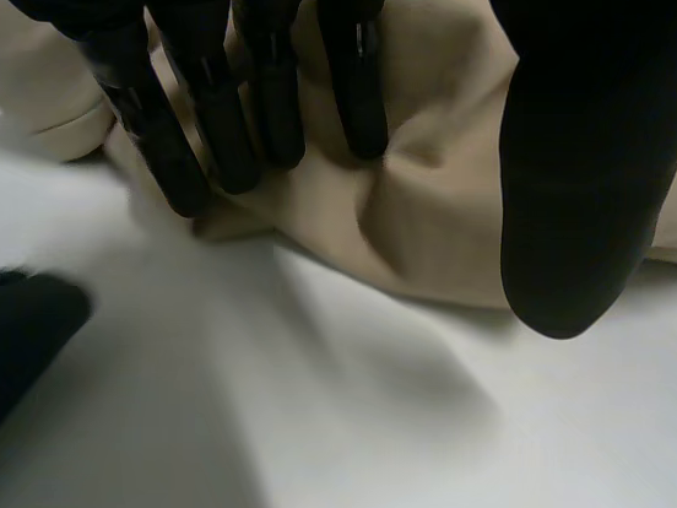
Query: Find the distance between point 243,415 and point 102,352. (Unit: mm) A rough figure will do. Leave out the unit.
Result: 72
Query: What depth does the camera see point 102,352 at in mm? A rough figure will do. Leave out the unit.
Result: 223
Query: Please verify whether the lens is less than 300 millimeters from point 142,447. Yes or no?
Result: yes
Query: Find the depth of point 144,438. (Unit: mm) A rough figure will do. Leave out the unit.
Result: 201
Query: How far is point 142,447 from point 144,438 in mm? A rough figure will do. Leave out the unit.
Result: 4
Query: Give the depth of point 243,415 relative to the camera. (Unit: mm) A rough figure will do. Leave out the unit.
Result: 218
